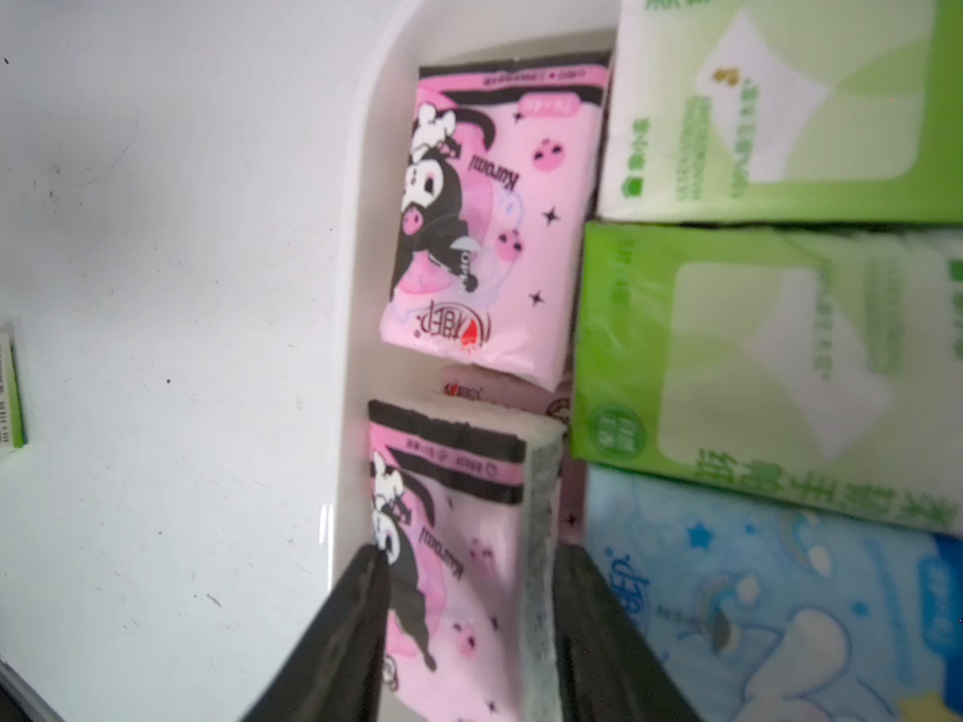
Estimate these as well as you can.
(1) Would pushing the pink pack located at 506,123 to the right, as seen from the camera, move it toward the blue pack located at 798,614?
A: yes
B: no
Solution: A
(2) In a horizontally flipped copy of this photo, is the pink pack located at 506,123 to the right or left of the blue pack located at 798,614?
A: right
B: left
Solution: A
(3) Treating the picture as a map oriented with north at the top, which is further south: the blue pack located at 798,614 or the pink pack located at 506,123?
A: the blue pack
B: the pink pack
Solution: A
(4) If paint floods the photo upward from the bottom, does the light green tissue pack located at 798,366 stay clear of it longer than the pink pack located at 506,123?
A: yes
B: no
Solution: B
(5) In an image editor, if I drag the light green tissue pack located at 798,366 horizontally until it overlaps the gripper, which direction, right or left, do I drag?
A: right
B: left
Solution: B
